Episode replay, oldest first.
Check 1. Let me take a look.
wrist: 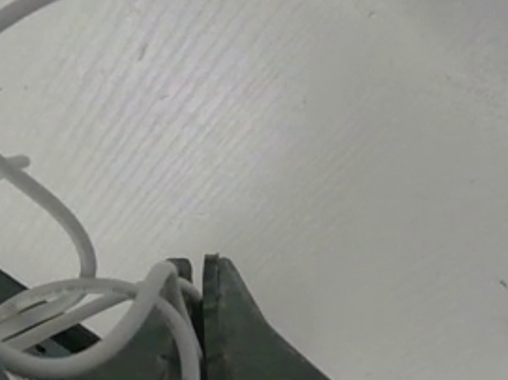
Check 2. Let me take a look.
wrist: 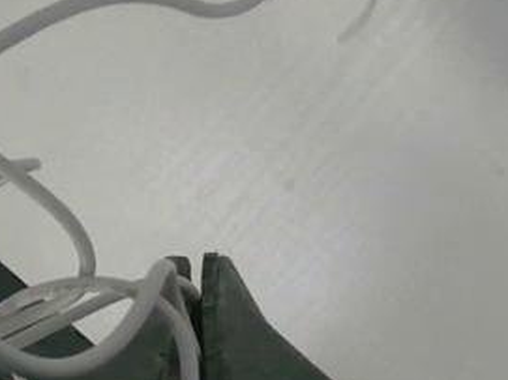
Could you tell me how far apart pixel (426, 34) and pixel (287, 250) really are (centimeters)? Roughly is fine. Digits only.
11

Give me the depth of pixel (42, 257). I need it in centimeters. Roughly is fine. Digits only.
42

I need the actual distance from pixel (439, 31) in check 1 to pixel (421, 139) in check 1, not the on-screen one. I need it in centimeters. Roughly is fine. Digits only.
4

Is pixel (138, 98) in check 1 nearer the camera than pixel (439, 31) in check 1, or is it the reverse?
pixel (439, 31) in check 1

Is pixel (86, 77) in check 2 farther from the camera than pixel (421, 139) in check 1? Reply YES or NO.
YES.

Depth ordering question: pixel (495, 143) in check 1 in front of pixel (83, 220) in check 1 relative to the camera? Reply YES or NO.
YES.

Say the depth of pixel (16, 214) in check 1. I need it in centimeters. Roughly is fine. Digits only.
36

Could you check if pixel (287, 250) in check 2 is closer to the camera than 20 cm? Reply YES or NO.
NO.

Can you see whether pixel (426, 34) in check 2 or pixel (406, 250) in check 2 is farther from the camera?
pixel (406, 250) in check 2

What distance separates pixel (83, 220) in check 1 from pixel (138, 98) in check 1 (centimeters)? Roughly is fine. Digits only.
8

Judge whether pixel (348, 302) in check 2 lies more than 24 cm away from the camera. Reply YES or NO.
YES.

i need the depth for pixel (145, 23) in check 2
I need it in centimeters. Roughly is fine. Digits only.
32

